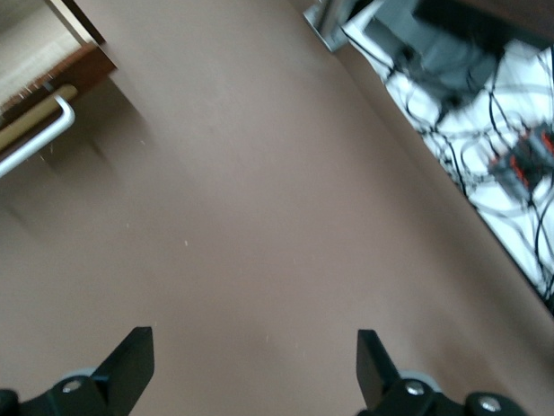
### Is it pixel 97,297 or pixel 440,403 that's closer to the camera? Return JSON.
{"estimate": "pixel 440,403"}

